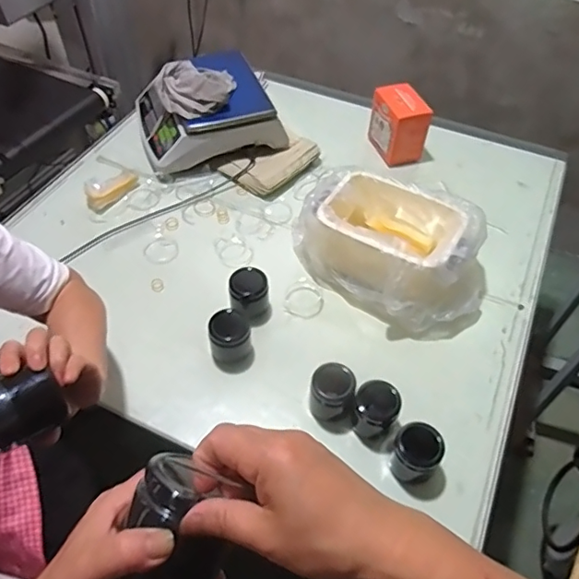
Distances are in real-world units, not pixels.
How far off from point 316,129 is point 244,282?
543mm

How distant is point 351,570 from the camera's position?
0.844 feet

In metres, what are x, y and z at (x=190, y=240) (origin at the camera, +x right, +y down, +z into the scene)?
(-0.196, -0.098, 1.041)

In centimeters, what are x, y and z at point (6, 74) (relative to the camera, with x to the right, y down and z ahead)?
(-83.0, -63.3, 154.7)

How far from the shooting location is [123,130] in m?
1.26

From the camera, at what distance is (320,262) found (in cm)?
96.1

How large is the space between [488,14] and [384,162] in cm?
69.6

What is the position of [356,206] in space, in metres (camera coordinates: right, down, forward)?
(0.124, -0.155, 0.976)

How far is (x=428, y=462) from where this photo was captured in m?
0.71

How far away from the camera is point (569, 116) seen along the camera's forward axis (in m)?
1.59

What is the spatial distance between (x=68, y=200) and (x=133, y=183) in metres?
0.14

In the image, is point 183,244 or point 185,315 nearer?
point 185,315

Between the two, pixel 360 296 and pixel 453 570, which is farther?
pixel 360 296

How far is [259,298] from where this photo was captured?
36.17 inches

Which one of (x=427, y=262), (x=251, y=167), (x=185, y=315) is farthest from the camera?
(x=251, y=167)

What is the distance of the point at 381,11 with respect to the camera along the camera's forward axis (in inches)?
63.88

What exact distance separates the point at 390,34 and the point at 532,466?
1.33 meters

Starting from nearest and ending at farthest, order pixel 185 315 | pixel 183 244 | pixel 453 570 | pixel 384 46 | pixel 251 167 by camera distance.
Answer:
pixel 453 570 → pixel 185 315 → pixel 183 244 → pixel 251 167 → pixel 384 46

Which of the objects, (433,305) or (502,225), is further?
(502,225)

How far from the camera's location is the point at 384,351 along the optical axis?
907 millimetres

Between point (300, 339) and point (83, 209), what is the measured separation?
547 millimetres

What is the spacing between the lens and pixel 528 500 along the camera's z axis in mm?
1329

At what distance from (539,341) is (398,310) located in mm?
810
